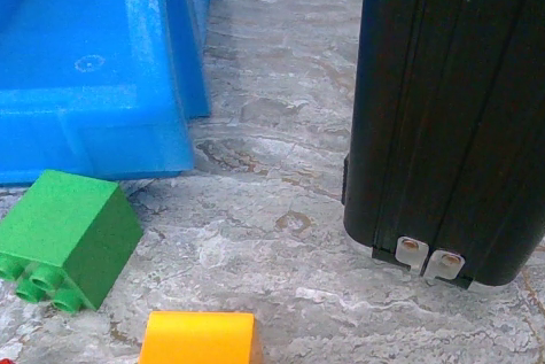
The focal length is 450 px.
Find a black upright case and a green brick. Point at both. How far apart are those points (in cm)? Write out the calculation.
Black upright case: at (495, 103), depth ≈ 10.0 cm
Green brick: at (58, 233), depth ≈ 15.2 cm
Offset in the image plane ≈ 13.2 cm
Depth offset = 15.2 - 10.0 = 5.2 cm
Distance = √(offset in the image plane² + depth offset²) = √(13.2² + 5.2²) = 14.2 cm
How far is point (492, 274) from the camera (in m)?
0.148
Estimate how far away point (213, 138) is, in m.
0.228
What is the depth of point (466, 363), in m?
0.158
